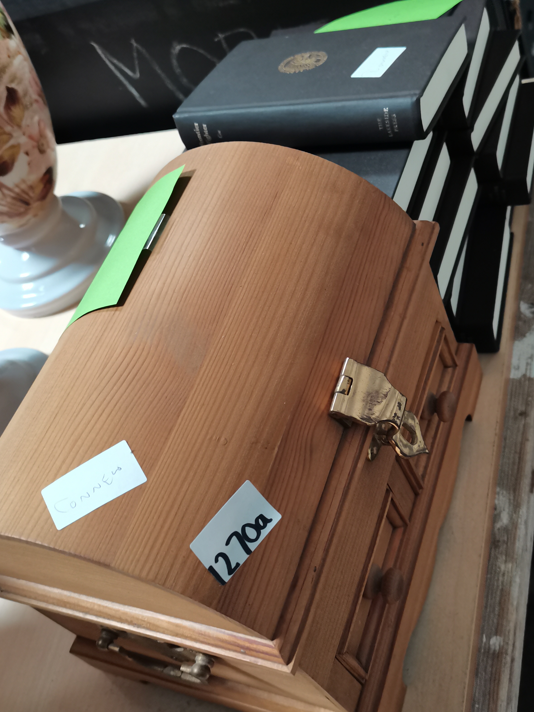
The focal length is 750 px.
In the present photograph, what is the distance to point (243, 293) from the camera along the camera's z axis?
1.82 feet

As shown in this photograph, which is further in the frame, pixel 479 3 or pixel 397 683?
pixel 479 3

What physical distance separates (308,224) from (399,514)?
245mm

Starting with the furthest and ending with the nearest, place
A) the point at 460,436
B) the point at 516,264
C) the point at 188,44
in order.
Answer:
the point at 188,44 → the point at 516,264 → the point at 460,436

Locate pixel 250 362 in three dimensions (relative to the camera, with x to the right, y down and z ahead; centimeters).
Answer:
(-1, 0, 52)

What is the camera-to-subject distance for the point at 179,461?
0.48 m

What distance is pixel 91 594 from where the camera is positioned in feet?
1.76

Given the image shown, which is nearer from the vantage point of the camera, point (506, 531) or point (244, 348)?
point (244, 348)

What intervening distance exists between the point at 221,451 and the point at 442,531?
0.93ft

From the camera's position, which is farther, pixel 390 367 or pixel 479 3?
pixel 479 3

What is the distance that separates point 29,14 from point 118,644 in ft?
3.39

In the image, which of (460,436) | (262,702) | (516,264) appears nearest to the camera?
(262,702)

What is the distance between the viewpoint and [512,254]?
0.89 metres

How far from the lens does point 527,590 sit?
2.46ft

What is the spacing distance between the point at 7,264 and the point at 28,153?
215 millimetres

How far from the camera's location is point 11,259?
37.5 inches

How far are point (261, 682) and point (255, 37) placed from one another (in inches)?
38.0

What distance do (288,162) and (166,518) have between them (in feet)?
1.03

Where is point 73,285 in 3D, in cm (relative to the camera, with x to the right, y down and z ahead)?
(-23, -8, 91)

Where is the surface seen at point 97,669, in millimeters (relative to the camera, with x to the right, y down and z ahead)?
(-153, 284, 695)

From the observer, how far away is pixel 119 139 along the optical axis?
1.19 m

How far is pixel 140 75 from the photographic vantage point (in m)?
1.31

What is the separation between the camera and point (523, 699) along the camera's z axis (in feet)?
3.92
